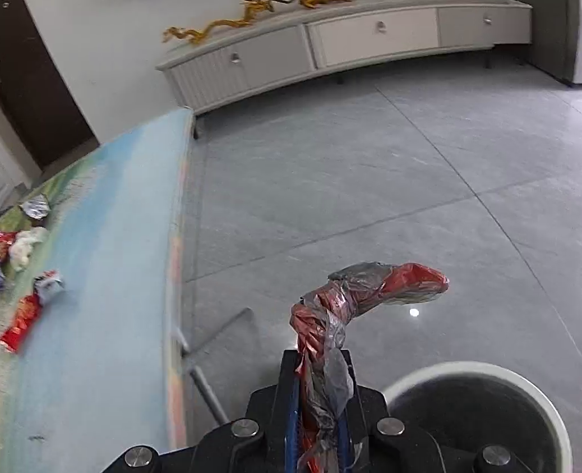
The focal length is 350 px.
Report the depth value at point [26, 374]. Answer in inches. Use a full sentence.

The camera sees point [26, 374] at a depth of 8.7 in.

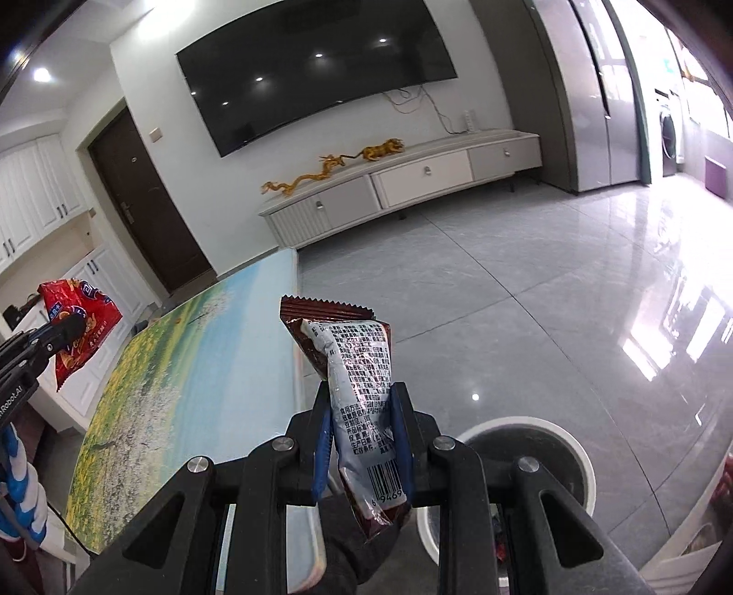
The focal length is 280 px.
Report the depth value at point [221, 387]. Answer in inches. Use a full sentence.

The camera sees point [221, 387] at a depth of 12.3 in.

